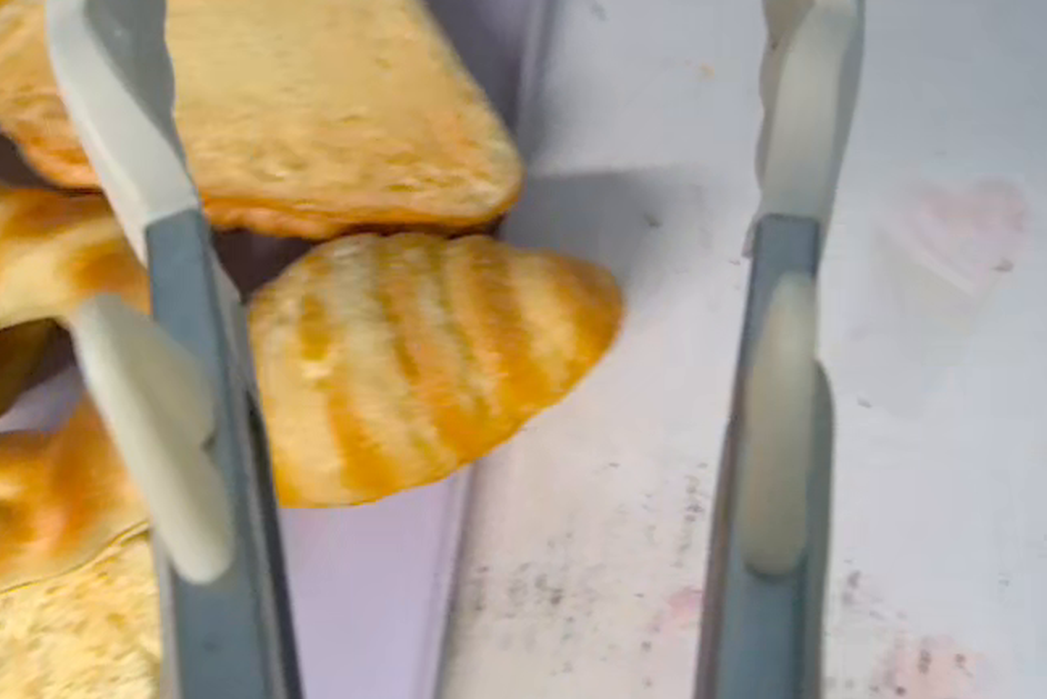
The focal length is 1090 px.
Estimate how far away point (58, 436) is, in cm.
26.9
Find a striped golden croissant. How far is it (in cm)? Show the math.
Position in the image: (418, 336)
Endpoints: (421, 234), (460, 465)
Size in pixels = √((460 - 421)² + (465 - 234)²) = 234 px
True size ≈ 5.8 cm
Distance from the camera = focal length × true size / size in pixels = 1090 × 5.8 / 234 = 27.0 cm
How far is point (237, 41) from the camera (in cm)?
29.9
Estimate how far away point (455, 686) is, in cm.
32.1
